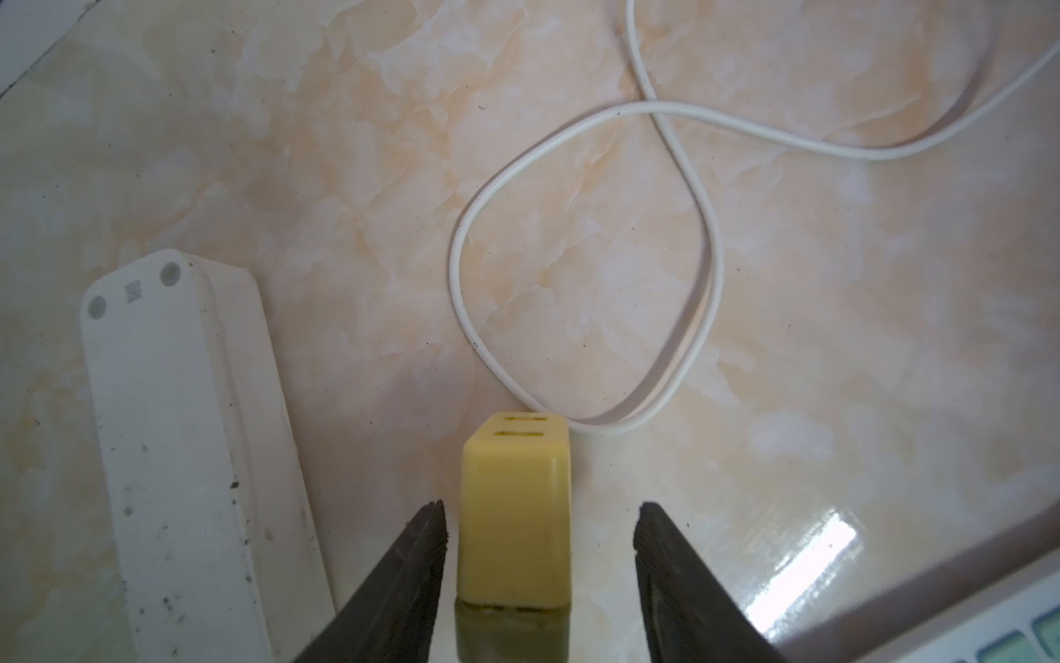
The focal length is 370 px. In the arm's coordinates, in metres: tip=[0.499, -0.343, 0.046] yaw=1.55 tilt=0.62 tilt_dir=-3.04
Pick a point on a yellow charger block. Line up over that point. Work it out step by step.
Yellow charger block: at (510, 552)
Going straight down, the gripper lands at: (534, 528)
Gap right in the picture ≈ -0.003 m
Gap up in the picture ≈ 0.001 m
Picture right, in the arm's axes = (cos(yaw), sin(yaw)) = (cos(1.55), sin(1.55)) = (0.021, 1.000)
Picture up, in the arm's axes = (-sin(yaw), cos(yaw)) = (-1.000, 0.021)
Move = gap right * picture right + gap up * picture up = -0.003 * (0.021, 1.000) + 0.001 * (-1.000, 0.021) = (-0.001, -0.003) m
Goal = tip + move = (0.499, -0.343) + (-0.001, -0.003) = (0.498, -0.346) m
Length of the move = sqrt((-0.001)^2 + (-0.003)^2) = 0.003 m
Already lined up (within 0.02 m)? 0.003 < 0.02, so yes
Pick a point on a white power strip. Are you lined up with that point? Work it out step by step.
White power strip: at (171, 430)
Going straight down, the gripper lands at: (534, 528)
Gap right in the picture ≈ -0.101 m
Gap up in the picture ≈ 0.022 m
Picture right, in the arm's axes = (cos(yaw), sin(yaw)) = (cos(1.55), sin(1.55)) = (0.021, 1.000)
Picture up, in the arm's axes = (-sin(yaw), cos(yaw)) = (-1.000, 0.021)
Move = gap right * picture right + gap up * picture up = -0.101 * (0.021, 1.000) + 0.022 * (-1.000, 0.021) = (-0.024, -0.101) m
Goal = tip + move = (0.499, -0.343) + (-0.024, -0.101) = (0.475, -0.444) m
Length of the move = sqrt((-0.024)^2 + (-0.101)^2) = 0.104 m
Lined up (within 0.02 m)? 0.104 >= 0.02, so no
